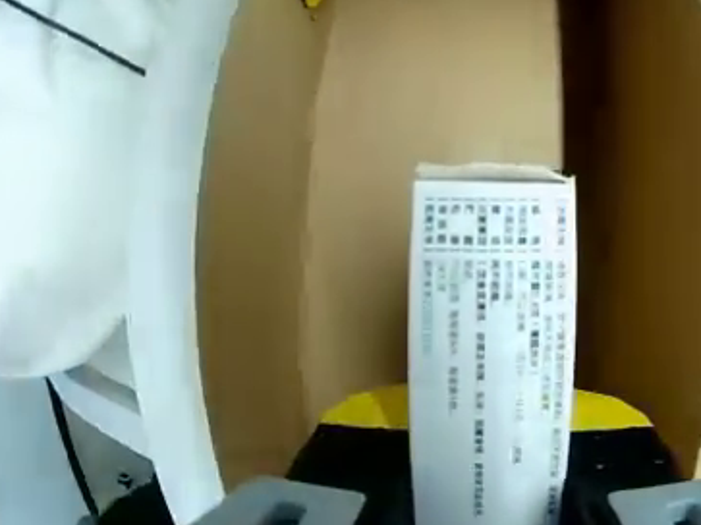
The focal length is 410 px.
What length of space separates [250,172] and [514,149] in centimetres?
12.2

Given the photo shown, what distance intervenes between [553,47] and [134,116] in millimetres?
250

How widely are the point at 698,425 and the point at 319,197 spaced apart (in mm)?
183

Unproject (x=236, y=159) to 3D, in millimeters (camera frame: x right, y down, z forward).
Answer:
(-39, -32, 127)

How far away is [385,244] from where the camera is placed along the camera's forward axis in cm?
19.0

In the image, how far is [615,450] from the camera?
0.062 metres

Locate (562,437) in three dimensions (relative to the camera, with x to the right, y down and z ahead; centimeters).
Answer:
(3.3, 3.1, 5.7)

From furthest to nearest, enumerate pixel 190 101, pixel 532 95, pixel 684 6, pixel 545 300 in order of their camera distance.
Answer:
pixel 190 101, pixel 532 95, pixel 684 6, pixel 545 300

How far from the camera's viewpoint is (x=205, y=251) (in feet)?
0.376

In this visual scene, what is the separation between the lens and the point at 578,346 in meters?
0.174

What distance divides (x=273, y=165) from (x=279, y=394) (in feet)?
0.314

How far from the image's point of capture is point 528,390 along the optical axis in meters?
0.059

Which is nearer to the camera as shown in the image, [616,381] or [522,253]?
[522,253]

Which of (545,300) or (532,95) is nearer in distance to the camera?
(545,300)

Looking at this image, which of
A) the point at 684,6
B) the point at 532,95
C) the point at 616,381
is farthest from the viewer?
the point at 532,95

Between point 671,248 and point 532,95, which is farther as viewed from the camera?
point 532,95

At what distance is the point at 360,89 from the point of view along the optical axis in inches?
7.43

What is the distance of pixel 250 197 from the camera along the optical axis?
0.140m

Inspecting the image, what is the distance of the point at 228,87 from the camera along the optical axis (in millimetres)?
114

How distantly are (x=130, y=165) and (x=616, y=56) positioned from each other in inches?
10.87

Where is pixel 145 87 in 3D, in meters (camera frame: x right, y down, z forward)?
(-0.137, -0.100, 0.218)

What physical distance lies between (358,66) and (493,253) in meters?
0.160

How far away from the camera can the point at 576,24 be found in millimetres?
166
